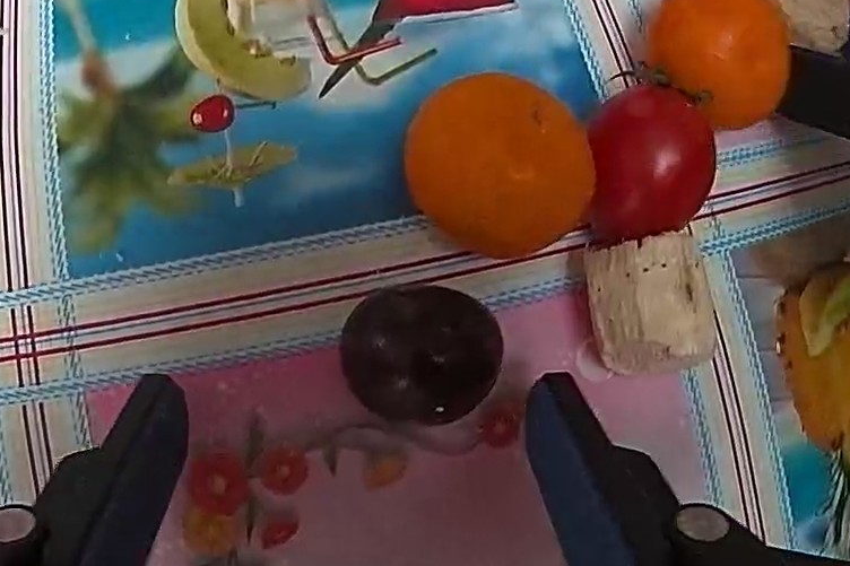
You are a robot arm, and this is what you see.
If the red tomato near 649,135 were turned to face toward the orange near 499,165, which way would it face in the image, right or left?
left
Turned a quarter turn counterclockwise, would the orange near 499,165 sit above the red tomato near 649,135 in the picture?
no
